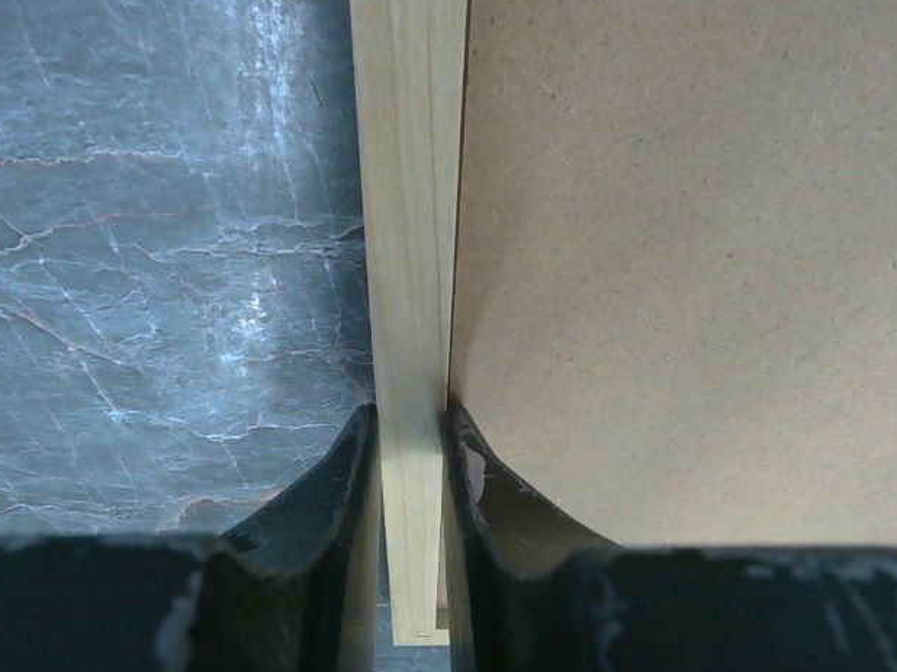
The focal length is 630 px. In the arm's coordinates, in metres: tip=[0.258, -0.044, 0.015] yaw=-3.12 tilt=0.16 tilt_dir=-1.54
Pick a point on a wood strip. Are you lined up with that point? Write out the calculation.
Wood strip: pixel (408, 28)
Where the gripper would land: (412, 421)
Gap right in the picture ≈ 0.001 m
Gap up in the picture ≈ 0.087 m
Picture right, in the arm's axes = (cos(yaw), sin(yaw)) = (cos(-3.12), sin(-3.12)) = (-1.000, -0.022)
Picture up, in the arm's axes = (-sin(yaw), cos(yaw)) = (0.022, -1.000)
Move = gap right · picture right + gap up · picture up = 0.001 · (-1.000, -0.022) + 0.087 · (0.022, -1.000) = (0.001, -0.087) m
Goal = tip + move = (0.258, -0.044) + (0.001, -0.087) = (0.259, -0.131) m
Distance to move = √(0.001² + (-0.087)²) = 0.087 m
Lined up (within 0.02 m)? 0.087 ≥ 0.02, so no
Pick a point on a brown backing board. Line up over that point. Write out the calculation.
Brown backing board: pixel (738, 369)
Where the gripper would land: (412, 421)
Gap right in the picture ≈ 0.075 m
Gap up in the picture ≈ 0.012 m
Picture right, in the arm's axes = (cos(yaw), sin(yaw)) = (cos(-3.12), sin(-3.12)) = (-1.000, -0.022)
Picture up, in the arm's axes = (-sin(yaw), cos(yaw)) = (0.022, -1.000)
Move = gap right · picture right + gap up · picture up = 0.075 · (-1.000, -0.022) + 0.012 · (0.022, -1.000) = (-0.075, -0.014) m
Goal = tip + move = (0.258, -0.044) + (-0.075, -0.014) = (0.183, -0.058) m
Distance to move = √((-0.075)² + (-0.014)²) = 0.076 m
Lined up to begin with (within 0.02 m)? 0.076 ≥ 0.02, so no
